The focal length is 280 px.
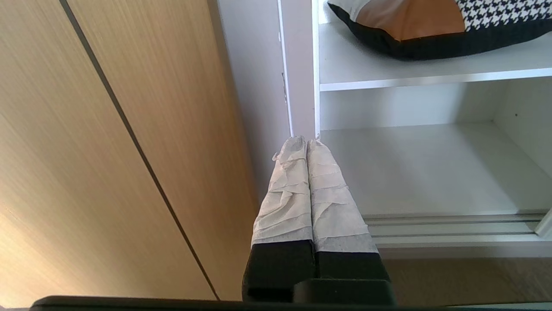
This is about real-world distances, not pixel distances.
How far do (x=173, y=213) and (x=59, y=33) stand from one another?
27.8cm

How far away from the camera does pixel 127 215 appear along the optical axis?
44.2 cm

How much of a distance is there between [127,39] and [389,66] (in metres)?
0.540

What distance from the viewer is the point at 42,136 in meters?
0.347

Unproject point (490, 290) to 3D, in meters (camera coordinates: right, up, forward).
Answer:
(0.559, -0.339, 0.723)

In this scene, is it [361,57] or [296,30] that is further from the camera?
[361,57]

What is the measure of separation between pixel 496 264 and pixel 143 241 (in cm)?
90.2

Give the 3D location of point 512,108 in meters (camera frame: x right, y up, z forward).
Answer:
(0.833, 0.185, 0.975)

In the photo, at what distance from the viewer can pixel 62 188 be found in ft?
1.314

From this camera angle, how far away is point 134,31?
0.930 feet

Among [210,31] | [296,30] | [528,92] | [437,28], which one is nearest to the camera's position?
[210,31]

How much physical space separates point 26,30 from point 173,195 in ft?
0.831

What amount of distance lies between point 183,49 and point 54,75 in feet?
0.479

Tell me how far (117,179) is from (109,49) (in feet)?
0.606

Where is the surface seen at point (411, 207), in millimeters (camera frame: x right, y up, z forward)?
(417, -147, 865)

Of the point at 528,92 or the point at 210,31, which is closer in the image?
the point at 210,31

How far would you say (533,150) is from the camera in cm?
90.4

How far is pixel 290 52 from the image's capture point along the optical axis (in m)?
0.441

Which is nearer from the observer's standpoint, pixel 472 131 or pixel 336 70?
pixel 336 70

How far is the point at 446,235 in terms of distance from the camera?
78.9 cm

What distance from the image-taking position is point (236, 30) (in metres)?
0.417

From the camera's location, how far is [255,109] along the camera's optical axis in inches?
19.66

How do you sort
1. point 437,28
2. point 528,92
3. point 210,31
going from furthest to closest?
point 528,92 → point 437,28 → point 210,31
